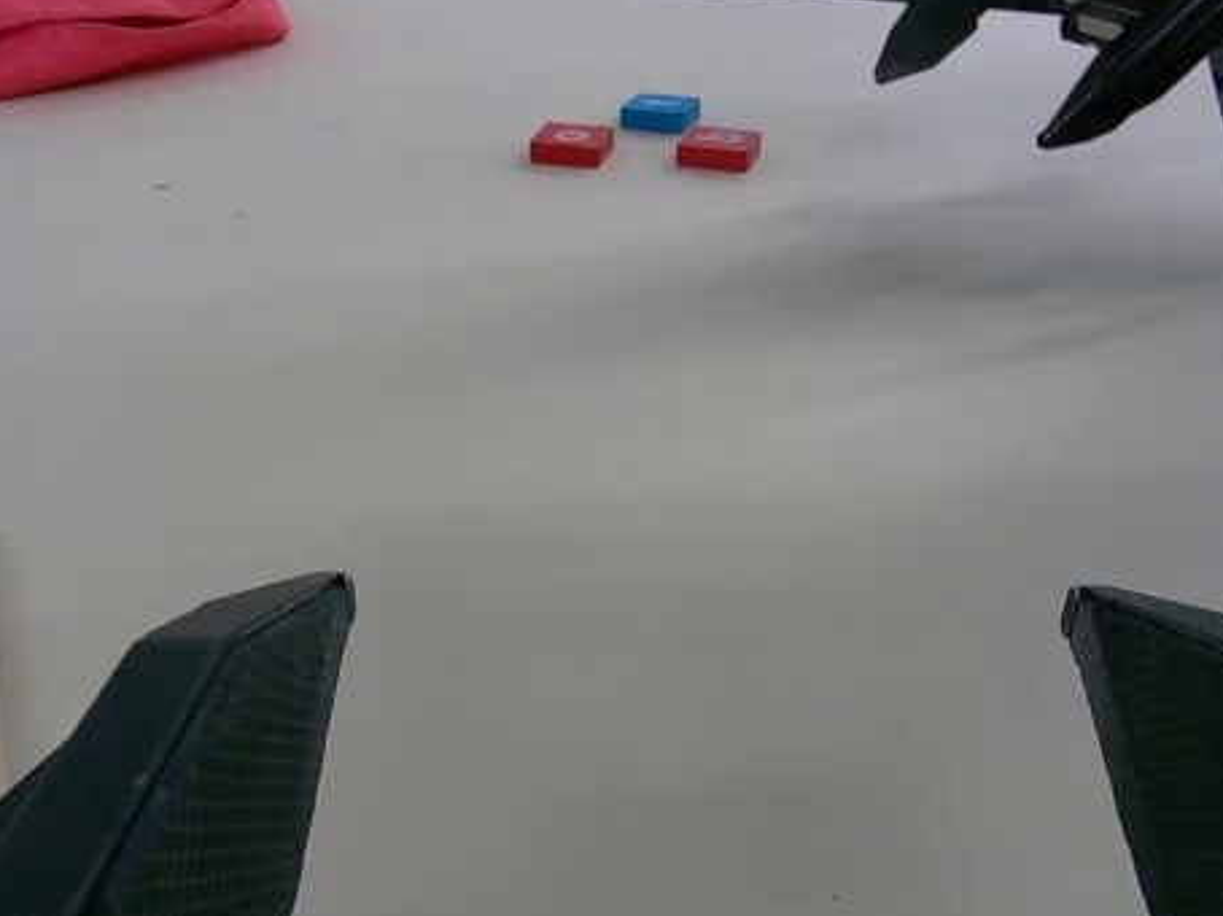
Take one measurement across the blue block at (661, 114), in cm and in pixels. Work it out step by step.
Physical size ≈ 3.6 cm
Edges: (620, 114), (699, 114)
Size in pixels = 699 − 620 = 79 px
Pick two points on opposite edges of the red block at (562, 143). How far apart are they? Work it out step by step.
Physical size ≈ 3.4 cm
Edges: (531, 141), (612, 148)
Size in pixels = √((612 − 531)² + (148 − 141)²) = 81 px
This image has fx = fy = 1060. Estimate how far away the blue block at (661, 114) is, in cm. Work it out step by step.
Depth = focal length × physical size / size in pixels = 1060 × 3.6 / 79 = 48.3 cm
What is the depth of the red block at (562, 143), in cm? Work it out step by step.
Depth = focal length × physical size / size in pixels = 1060 × 3.4 / 81 = 44.5 cm
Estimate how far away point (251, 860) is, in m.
0.076
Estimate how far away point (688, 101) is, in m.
0.485
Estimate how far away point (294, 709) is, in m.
0.086
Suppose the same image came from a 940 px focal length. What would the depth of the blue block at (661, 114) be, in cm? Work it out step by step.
Depth = focal length × physical size / size in pixels = 940 × 3.6 / 79 = 42.8 cm
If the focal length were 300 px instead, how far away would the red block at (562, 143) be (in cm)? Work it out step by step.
Depth = focal length × physical size / size in pixels = 300 × 3.4 / 81 = 12.6 cm
